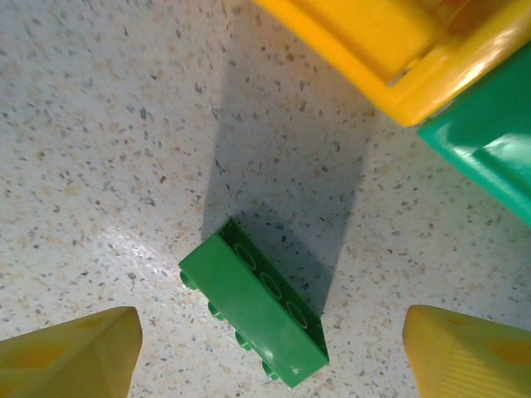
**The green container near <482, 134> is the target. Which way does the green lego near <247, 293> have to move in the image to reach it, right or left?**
Right.

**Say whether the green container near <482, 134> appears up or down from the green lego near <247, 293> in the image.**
Up.

